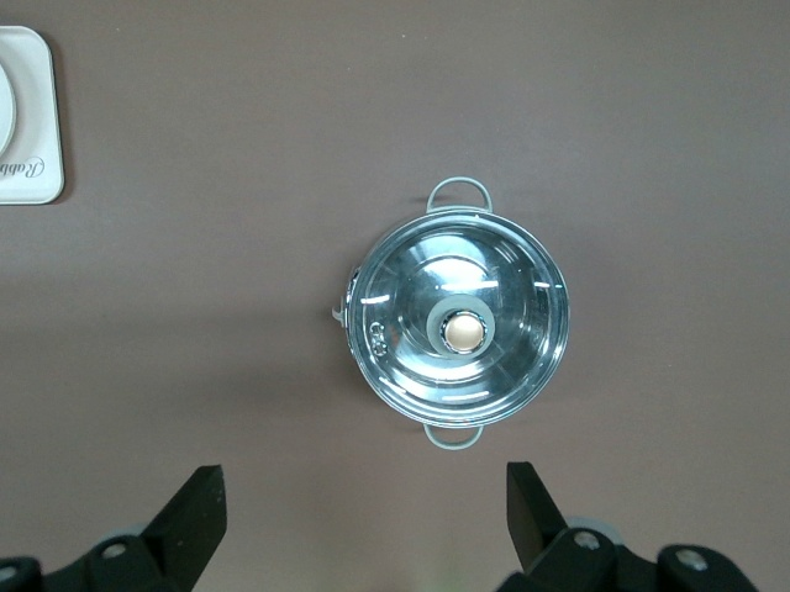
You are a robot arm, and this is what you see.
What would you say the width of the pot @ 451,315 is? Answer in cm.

24.2 centimeters

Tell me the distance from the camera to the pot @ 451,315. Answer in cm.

47.2 centimeters

